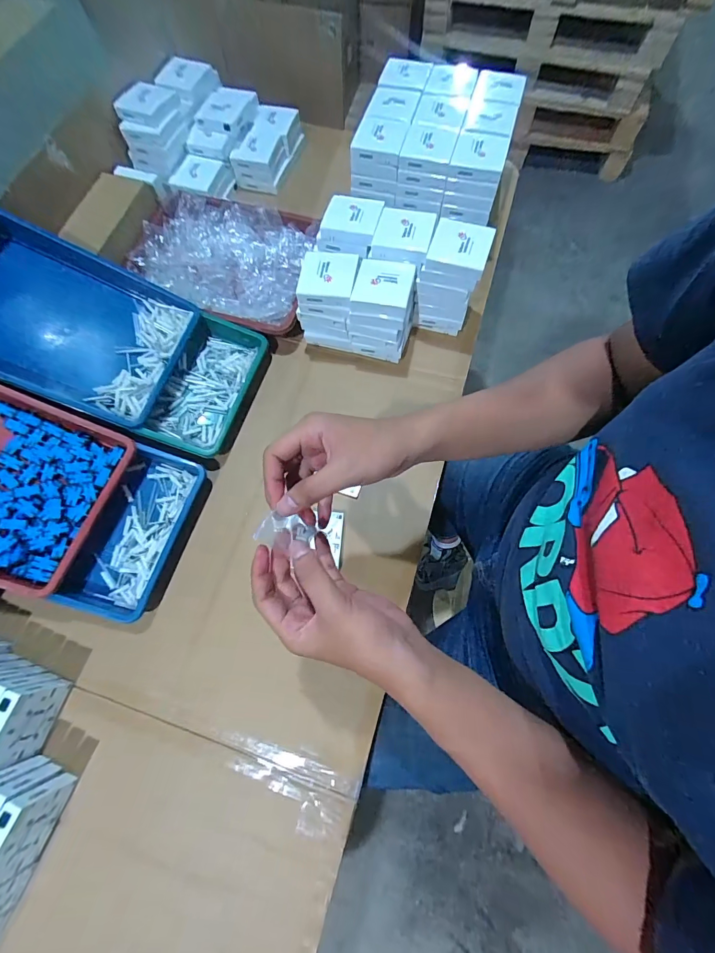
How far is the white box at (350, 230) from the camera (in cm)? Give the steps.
Edges: (321, 220), (376, 229)
Real size ≈ 8.9 cm
Size in the image = √((376 − 321)² + (229 − 220)²) = 56 px
Focal length ≈ 380 px
Depth = focal length × real size ÷ size in the image = 380 × 8.9 ÷ 56 = 60.4 cm
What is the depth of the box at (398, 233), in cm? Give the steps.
Edges: (375, 230), (430, 241)
Real size ≈ 8.7 cm
Size in the image = √((430 − 375)² + (241 − 230)²) = 56 px
Depth = focal length × real size ÷ size in the image = 380 × 8.7 ÷ 56 = 59.0 cm
